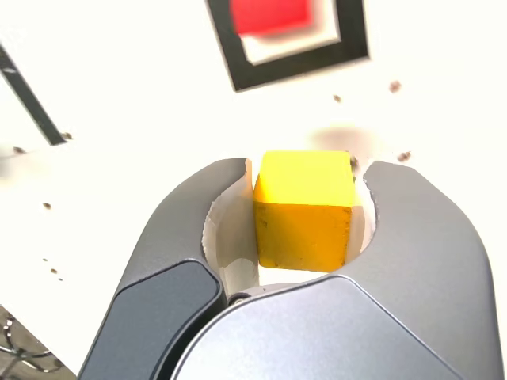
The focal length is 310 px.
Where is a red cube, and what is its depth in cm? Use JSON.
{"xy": [256, 17], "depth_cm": 16.7}
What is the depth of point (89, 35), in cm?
22.8
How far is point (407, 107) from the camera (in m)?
0.217
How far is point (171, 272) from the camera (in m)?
0.072
